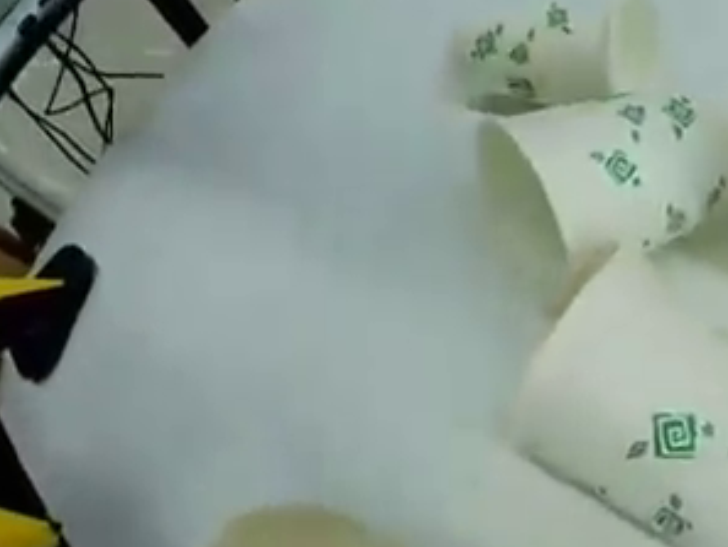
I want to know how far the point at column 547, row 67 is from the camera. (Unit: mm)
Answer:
195 mm
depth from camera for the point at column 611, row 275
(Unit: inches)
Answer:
4.6 in
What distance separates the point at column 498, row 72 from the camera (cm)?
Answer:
21.7 cm
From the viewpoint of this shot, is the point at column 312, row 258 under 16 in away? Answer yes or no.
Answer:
yes
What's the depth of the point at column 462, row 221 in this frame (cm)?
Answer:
22.7 cm
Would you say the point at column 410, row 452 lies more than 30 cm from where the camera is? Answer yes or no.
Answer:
no
